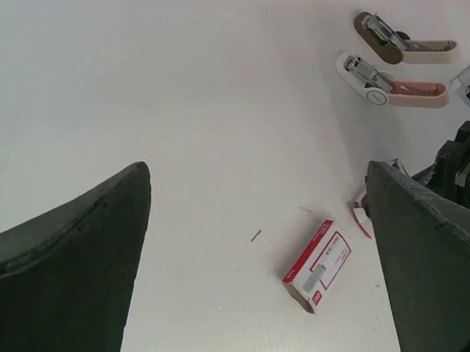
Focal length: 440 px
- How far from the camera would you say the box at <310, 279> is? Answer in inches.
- 13.7 inches.
